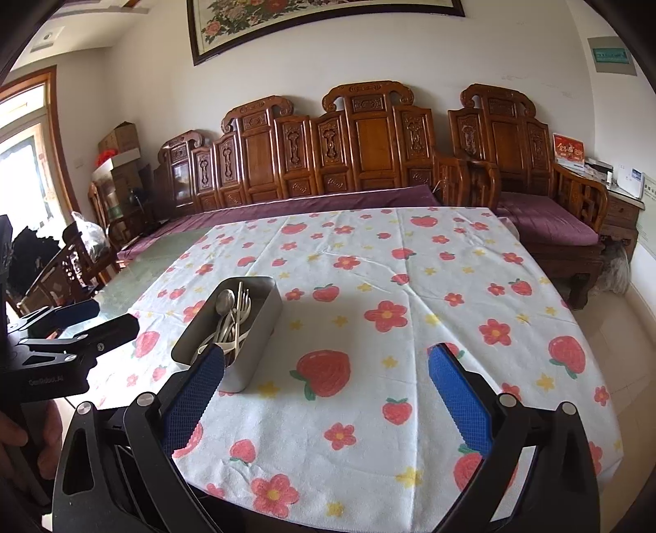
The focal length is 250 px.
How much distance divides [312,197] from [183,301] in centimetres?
101.4

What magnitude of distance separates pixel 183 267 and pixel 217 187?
1.11 m

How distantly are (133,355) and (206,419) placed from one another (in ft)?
0.84

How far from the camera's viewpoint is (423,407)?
0.829 feet

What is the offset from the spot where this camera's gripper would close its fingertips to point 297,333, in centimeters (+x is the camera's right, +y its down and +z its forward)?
(-4.7, 5.3, 26.2)

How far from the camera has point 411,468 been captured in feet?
0.64

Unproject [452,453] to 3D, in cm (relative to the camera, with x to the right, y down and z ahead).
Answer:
(13.4, 18.8, 19.6)

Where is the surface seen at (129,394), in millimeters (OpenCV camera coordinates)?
(-344, 206, 304)

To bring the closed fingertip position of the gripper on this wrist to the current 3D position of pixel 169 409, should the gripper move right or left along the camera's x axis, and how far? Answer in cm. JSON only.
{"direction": "left", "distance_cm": 5.3}

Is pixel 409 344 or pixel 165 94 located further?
pixel 165 94

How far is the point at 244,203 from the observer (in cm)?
155.7

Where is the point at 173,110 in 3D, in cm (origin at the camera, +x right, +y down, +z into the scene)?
(-117.8, -127.5, 135.9)

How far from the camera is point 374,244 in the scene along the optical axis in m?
0.59

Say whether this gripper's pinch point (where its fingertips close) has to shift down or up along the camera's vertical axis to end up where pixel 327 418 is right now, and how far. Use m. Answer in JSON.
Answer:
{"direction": "down", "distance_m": 0.130}

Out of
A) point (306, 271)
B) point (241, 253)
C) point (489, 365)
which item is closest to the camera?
point (489, 365)

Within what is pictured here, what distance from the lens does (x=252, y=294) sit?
0.47 m

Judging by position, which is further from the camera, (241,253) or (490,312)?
(241,253)

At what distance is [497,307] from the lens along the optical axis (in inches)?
13.87

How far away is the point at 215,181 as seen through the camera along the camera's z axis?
1.54 meters

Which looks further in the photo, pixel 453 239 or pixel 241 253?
pixel 241 253

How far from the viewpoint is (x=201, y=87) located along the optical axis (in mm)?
1240

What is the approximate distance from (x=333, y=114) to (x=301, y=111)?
8.22 inches

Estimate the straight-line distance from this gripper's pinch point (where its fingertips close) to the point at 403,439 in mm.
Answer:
190

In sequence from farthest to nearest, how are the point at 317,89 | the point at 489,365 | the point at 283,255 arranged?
the point at 317,89 > the point at 283,255 > the point at 489,365

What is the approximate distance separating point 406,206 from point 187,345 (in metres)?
1.00

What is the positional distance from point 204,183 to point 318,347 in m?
1.67

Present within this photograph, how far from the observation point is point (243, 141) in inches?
54.87
